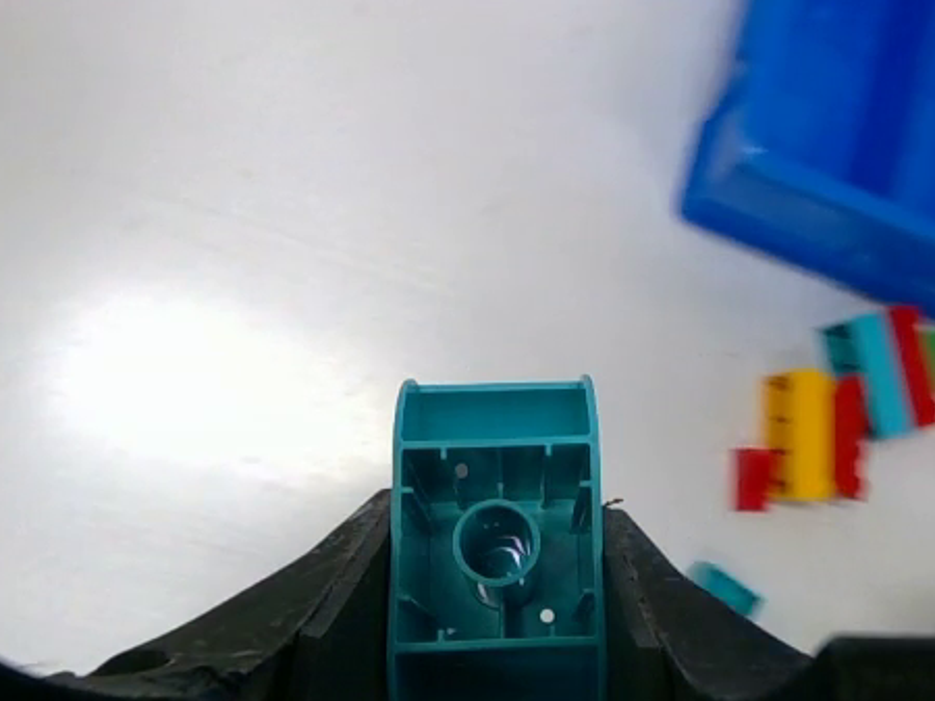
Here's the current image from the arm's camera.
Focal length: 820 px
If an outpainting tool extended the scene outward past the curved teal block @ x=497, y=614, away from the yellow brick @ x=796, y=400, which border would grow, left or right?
Left
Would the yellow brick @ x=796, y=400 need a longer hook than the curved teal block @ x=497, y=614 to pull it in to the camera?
Yes
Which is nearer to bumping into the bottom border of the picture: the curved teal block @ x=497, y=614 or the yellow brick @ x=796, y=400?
The curved teal block
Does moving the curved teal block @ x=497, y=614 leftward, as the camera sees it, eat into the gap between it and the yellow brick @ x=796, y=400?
No
